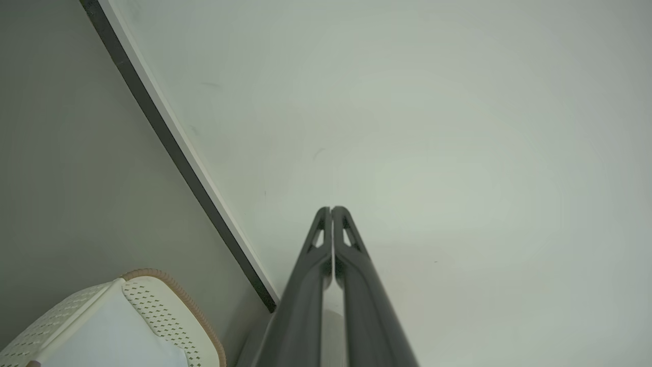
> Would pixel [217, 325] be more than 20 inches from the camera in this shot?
Yes.
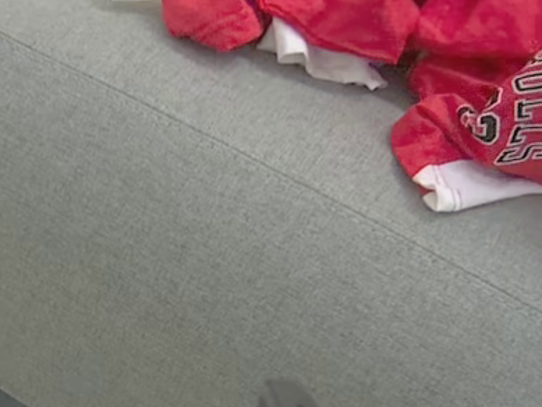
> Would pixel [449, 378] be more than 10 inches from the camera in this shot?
Yes.
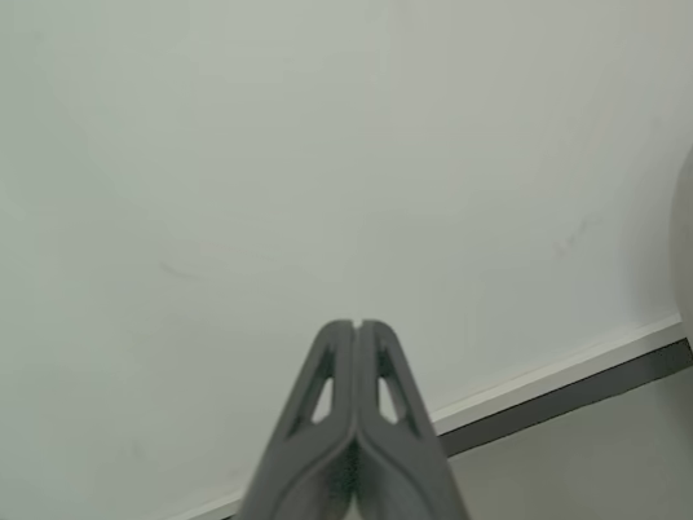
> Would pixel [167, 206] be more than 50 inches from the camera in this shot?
No.
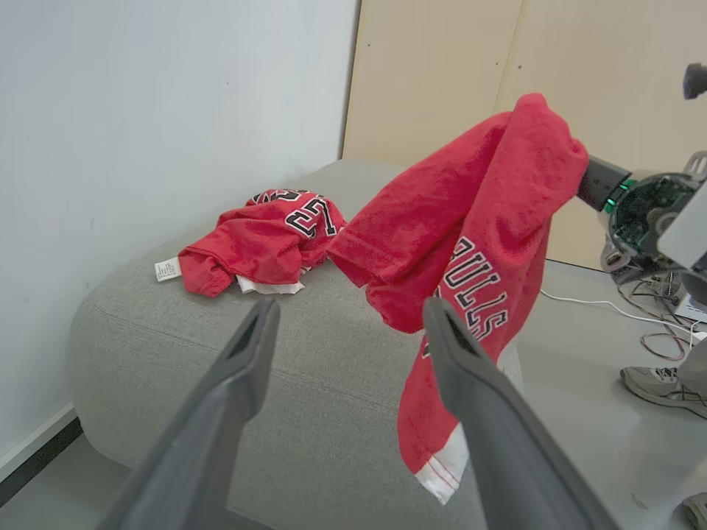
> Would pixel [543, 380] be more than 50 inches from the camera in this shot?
No.
